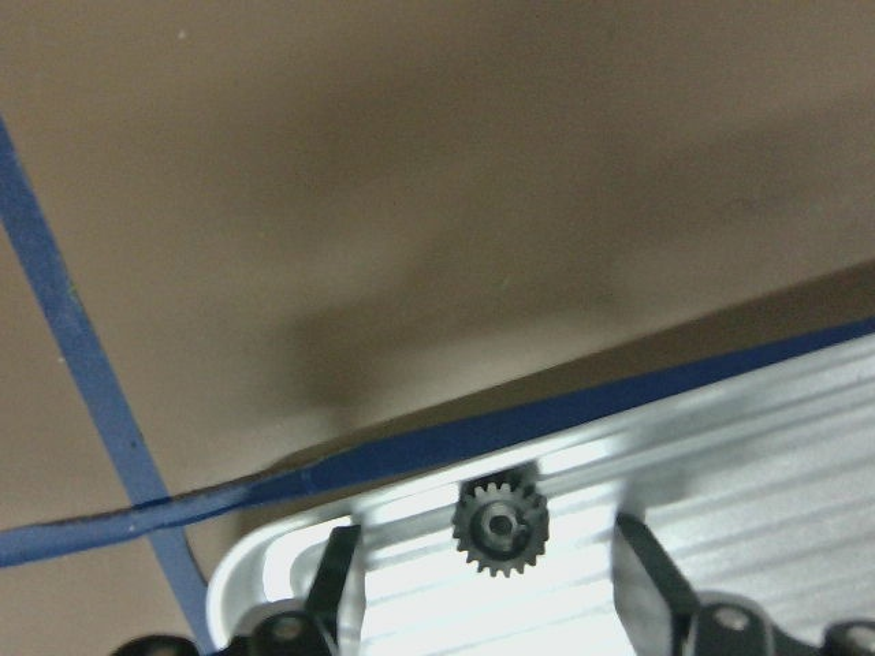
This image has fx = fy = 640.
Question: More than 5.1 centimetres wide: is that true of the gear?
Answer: Nope.

